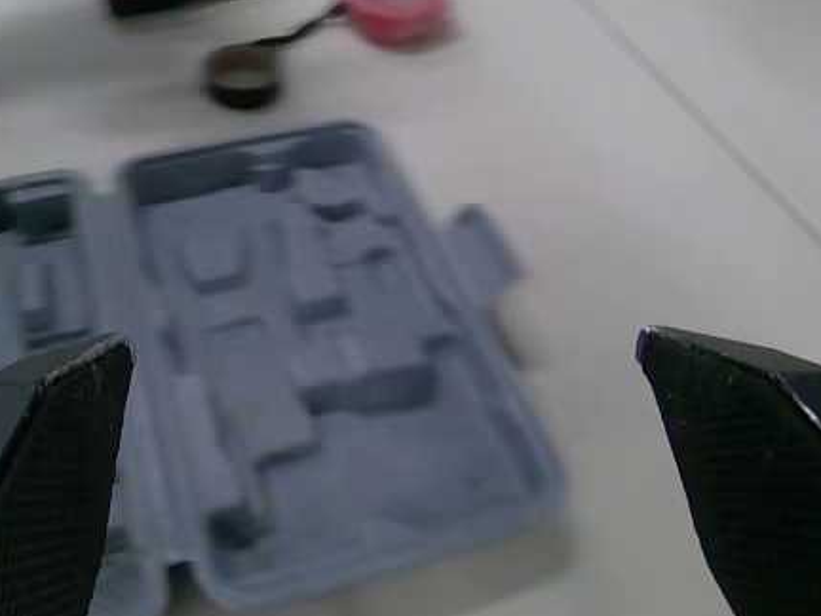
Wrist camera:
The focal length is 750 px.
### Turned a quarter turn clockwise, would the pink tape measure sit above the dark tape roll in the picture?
no

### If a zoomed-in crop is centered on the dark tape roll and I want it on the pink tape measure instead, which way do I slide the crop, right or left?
right

